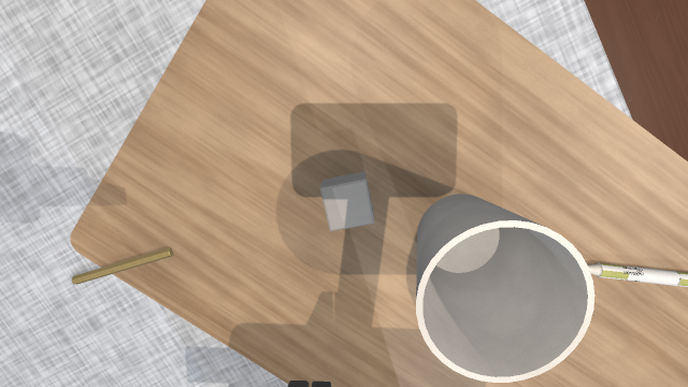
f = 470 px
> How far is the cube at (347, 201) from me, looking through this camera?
Looks like 28.0 centimeters.
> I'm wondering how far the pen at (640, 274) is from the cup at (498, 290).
Estimated: 10.0 centimeters.
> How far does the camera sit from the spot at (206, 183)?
It's roughly 30.9 centimeters from the lens.
